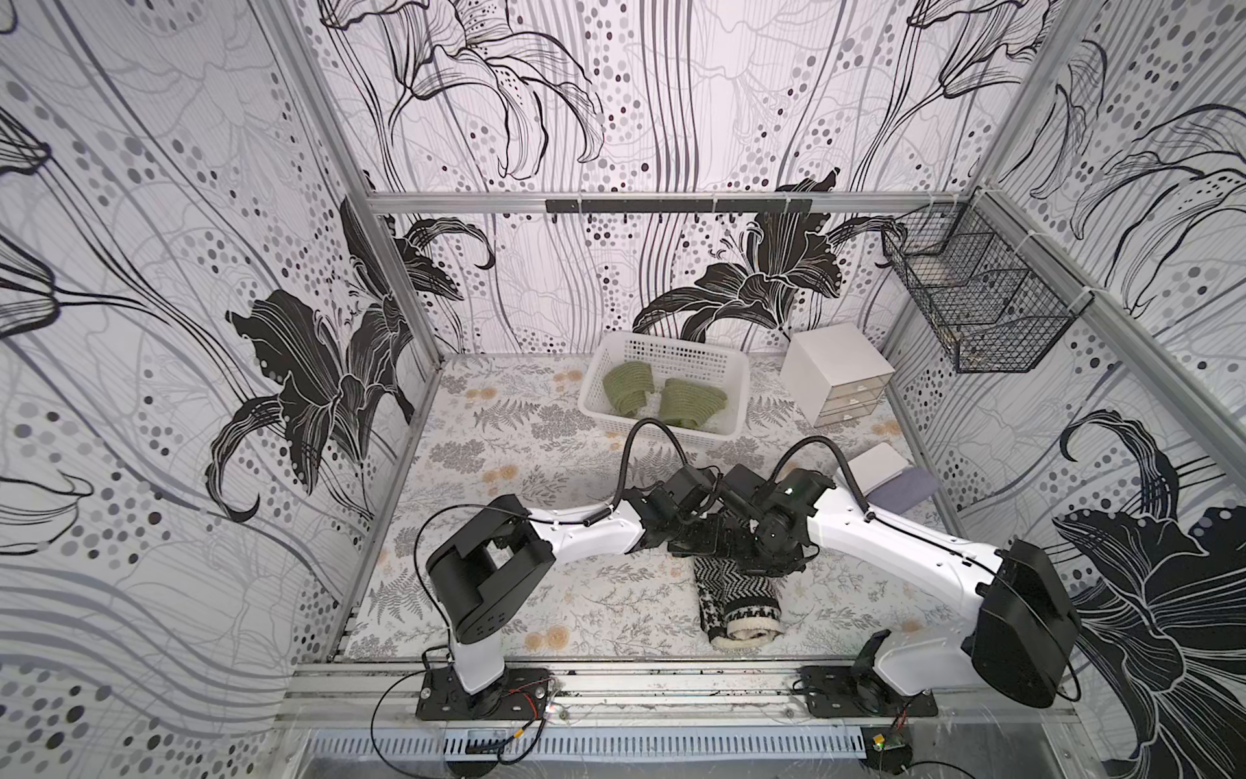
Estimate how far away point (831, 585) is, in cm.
86.1
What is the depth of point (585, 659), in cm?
80.4
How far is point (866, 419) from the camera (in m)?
1.107
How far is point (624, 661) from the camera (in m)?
0.786
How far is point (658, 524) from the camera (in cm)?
64.0
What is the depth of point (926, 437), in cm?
111.3
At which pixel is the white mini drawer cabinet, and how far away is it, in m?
(834, 374), 0.999 m
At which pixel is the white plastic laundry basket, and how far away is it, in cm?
(701, 389), 105.3 cm
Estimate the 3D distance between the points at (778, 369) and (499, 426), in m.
0.696
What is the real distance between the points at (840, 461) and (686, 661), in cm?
44.2
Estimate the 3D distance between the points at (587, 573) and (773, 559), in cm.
36.2
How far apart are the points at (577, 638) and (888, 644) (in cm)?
47.9
